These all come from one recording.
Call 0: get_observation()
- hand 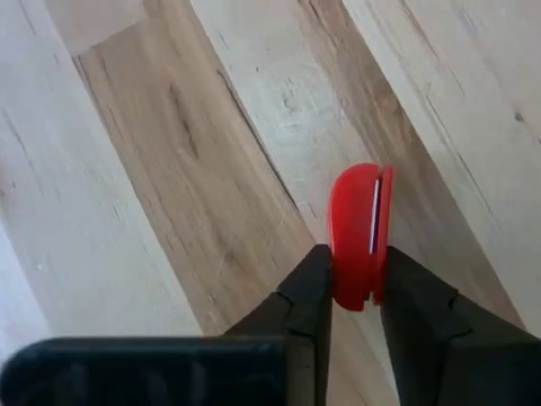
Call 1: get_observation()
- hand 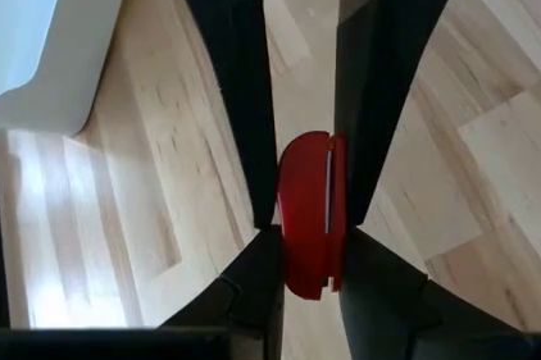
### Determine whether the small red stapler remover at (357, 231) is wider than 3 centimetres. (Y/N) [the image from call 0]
N

